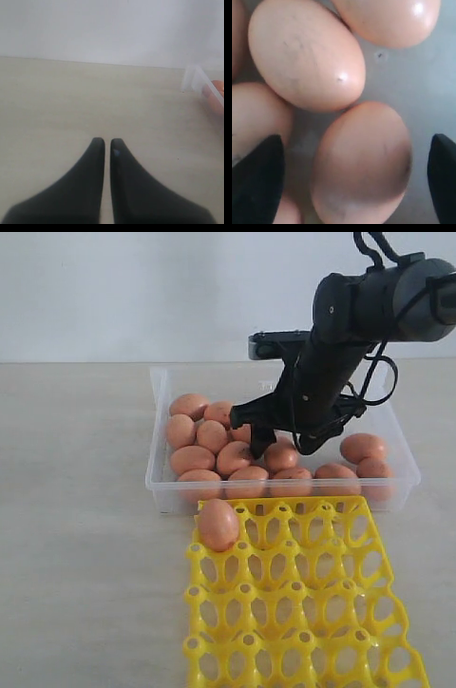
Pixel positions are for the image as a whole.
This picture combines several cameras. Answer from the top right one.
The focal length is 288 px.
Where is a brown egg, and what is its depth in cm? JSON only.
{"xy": [361, 166], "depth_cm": 10.8}
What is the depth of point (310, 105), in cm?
11.8
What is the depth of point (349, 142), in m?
0.111
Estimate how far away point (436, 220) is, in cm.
14.8
